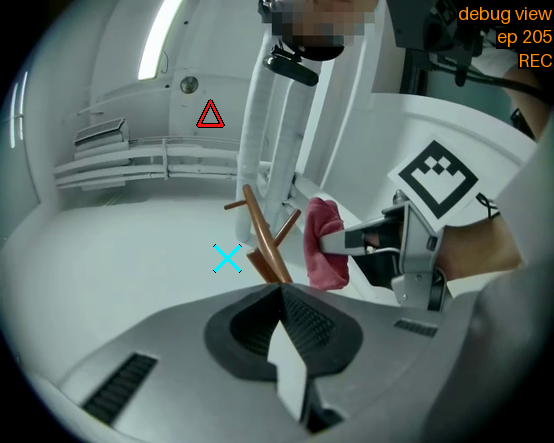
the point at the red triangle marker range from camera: 111.4 cm.
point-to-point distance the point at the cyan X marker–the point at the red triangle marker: 153.2 cm.
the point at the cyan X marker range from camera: 75.1 cm.
